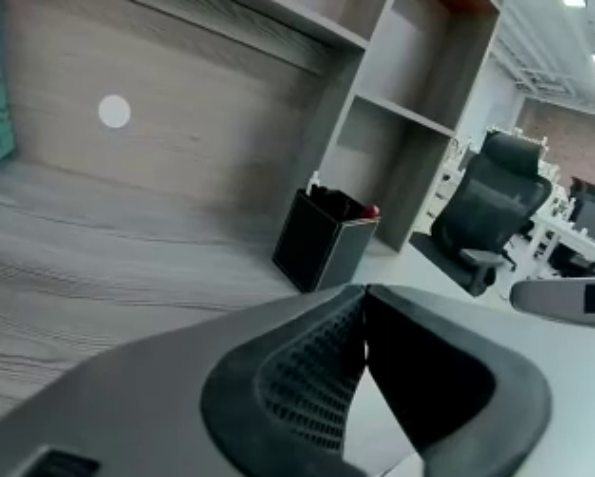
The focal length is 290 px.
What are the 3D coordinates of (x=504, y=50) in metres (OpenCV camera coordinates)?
(2.786, -2.433, 2.629)

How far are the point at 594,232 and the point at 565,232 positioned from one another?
0.787 ft

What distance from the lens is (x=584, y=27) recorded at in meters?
1.501

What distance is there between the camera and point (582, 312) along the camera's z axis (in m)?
0.131

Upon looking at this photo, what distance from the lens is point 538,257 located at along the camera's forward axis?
2.250 meters

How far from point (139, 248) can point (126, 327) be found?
0.397 ft

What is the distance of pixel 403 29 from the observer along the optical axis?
16.83 inches

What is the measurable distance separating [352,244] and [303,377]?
0.972ft

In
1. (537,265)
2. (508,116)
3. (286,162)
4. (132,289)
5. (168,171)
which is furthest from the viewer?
(508,116)

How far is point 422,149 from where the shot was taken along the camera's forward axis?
52.8cm

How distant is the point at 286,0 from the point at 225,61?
16.4cm

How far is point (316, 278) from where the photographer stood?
37.3 centimetres

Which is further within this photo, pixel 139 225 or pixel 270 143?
pixel 270 143

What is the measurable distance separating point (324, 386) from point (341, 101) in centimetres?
36.5

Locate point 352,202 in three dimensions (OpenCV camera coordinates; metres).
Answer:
(0.079, -0.050, 0.409)

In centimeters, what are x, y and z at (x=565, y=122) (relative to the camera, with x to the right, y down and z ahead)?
(419.4, -156.4, 301.3)

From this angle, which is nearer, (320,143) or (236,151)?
(320,143)

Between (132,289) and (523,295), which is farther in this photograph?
(132,289)

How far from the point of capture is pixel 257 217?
52.9 cm

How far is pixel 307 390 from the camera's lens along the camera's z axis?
0.292ft

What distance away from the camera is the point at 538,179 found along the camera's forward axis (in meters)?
1.045

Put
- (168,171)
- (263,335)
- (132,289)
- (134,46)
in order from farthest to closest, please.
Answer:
(168,171)
(134,46)
(132,289)
(263,335)

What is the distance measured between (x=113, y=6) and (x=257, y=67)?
238 mm
